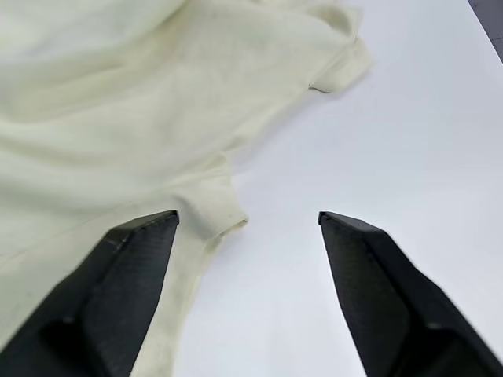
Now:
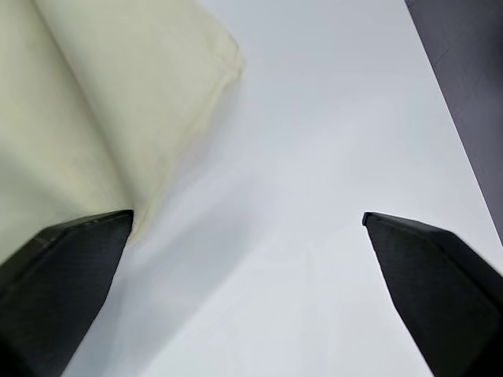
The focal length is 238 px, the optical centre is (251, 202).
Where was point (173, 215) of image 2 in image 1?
[366, 203]
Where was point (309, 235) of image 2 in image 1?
[445, 247]
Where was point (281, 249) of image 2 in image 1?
[425, 249]
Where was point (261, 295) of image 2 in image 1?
hidden
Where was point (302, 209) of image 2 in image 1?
[442, 227]
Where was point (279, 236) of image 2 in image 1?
[424, 240]
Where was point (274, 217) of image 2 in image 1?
[421, 226]
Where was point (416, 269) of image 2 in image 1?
on the gripper
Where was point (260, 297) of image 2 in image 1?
hidden
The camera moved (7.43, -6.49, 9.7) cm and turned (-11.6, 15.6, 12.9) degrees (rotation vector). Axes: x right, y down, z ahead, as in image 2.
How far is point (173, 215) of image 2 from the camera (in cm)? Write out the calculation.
In image 1: (366, 203)
Lens distortion: small
With the camera's turn undone = (366, 203) rotated by (11.6, -15.6, -12.9) degrees = (288, 139)
Disparity in x = 288 - 173 = 115 px
Pixels from centre = 288 - 251 = 37 px
Depth = (focal length * move right - pixels from centre * move ahead) / disparity = (238 * 7.43 - 37 * 9.7) / 115 = (1768.34 - 358.9) / 115 = 1409.44 / 115 = 12.3 cm
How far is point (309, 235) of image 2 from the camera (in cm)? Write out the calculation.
In image 1: (445, 247)
Lens distortion: small
With the camera's turn undone = (445, 247) rotated by (11.6, -15.6, -12.9) degrees = (354, 164)
Disparity in y = 164 - 235 = -71 px
Pixels from centre = 164 - 202 = -38 px
Depth = (focal length * move down - pixels from centre * move ahead) / disparity = (238 * (-6.49) - (-38) * 9.7) / (-71) = (-1544.62 - (-368.6)) / (-71) = -1176.02 / (-71) = 16.6 cm
